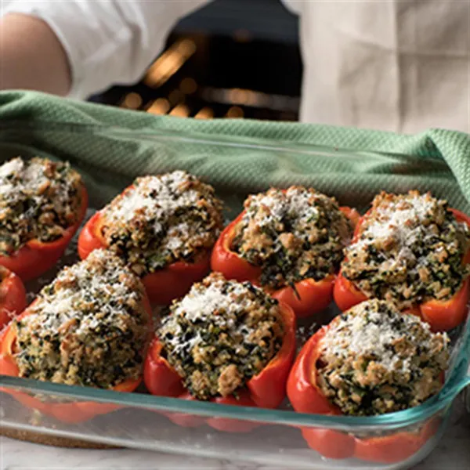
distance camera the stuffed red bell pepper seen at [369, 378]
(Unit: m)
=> Approximately 0.672 m.
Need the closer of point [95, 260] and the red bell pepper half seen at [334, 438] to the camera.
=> The red bell pepper half seen at [334, 438].
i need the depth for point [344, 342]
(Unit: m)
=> Approximately 0.692 m.
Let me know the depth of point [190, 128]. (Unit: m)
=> Approximately 0.926 m.
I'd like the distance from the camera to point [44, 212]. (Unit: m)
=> Approximately 0.843 m.
